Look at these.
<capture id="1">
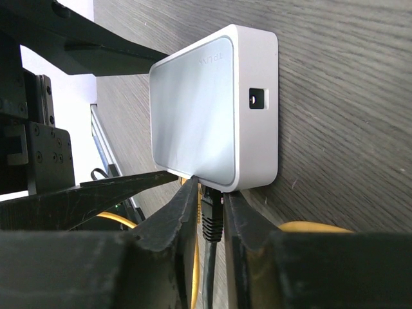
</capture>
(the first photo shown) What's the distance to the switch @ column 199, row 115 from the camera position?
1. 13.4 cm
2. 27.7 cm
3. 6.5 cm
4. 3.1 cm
1.
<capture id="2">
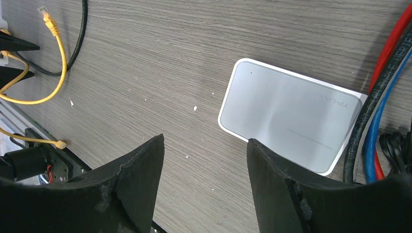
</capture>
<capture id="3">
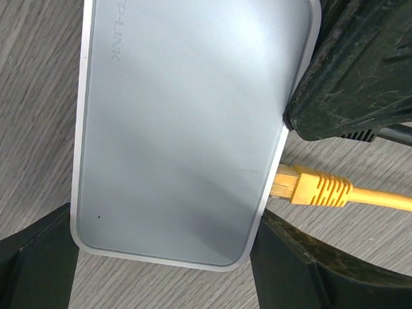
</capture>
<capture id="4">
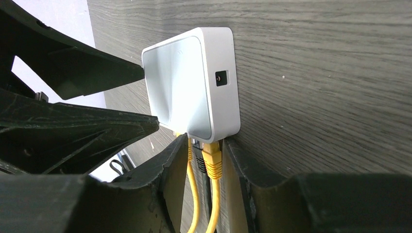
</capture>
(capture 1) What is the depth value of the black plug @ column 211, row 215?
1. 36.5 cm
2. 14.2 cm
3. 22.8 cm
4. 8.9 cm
2.
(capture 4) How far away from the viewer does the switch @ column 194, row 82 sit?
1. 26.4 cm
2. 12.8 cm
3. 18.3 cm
2.
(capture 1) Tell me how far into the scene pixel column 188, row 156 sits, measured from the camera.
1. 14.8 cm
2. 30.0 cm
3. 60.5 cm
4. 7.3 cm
1.
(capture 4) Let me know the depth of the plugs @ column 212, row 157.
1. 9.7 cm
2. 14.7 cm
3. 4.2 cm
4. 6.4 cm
2.
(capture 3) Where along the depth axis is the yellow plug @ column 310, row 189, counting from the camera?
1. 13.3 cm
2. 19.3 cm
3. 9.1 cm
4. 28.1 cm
1.
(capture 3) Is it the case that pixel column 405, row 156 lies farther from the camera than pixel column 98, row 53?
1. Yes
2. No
1.
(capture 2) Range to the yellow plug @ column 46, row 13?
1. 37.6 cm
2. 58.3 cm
1.
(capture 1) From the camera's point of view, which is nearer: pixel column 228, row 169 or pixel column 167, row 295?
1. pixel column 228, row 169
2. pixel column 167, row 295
2.
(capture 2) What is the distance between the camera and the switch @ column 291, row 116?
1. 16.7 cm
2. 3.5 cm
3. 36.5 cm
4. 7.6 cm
1.
